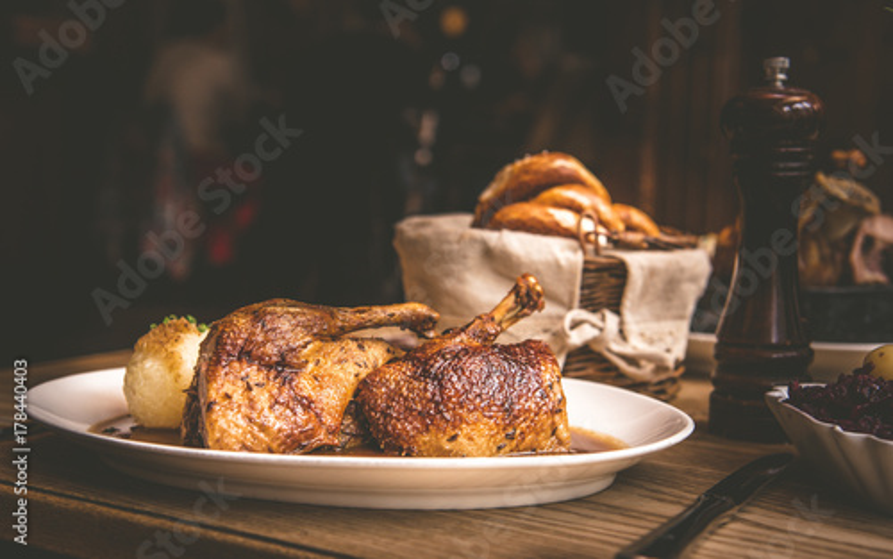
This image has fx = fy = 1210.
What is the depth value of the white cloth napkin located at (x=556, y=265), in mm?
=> That's 764 mm.
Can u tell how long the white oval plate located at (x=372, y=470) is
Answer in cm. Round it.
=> Approximately 29 cm.
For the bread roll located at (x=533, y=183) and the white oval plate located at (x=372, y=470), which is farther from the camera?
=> Farther: the bread roll
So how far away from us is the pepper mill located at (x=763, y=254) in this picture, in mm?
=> Roughly 680 mm from the viewpoint.
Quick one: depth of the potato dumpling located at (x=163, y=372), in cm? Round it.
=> Roughly 63 cm.
